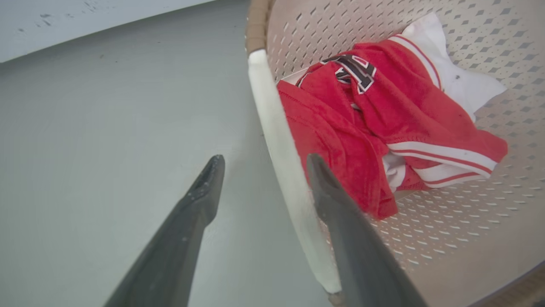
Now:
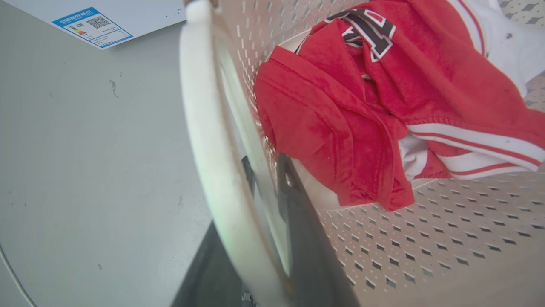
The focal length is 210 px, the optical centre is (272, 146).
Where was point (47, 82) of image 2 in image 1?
out of view
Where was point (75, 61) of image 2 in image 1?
out of view
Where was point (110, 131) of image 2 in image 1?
out of view
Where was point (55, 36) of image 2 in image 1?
out of view
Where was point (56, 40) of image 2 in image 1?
out of view
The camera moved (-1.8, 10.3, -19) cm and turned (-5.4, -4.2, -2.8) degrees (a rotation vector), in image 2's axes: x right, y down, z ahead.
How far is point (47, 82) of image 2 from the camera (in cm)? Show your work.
Same point in image 1: out of view, so can't triangulate
Estimated depth ~ 47.7 cm
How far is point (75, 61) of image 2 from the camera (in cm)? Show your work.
Same point in image 1: out of view, so can't triangulate
Estimated depth ~ 47.5 cm
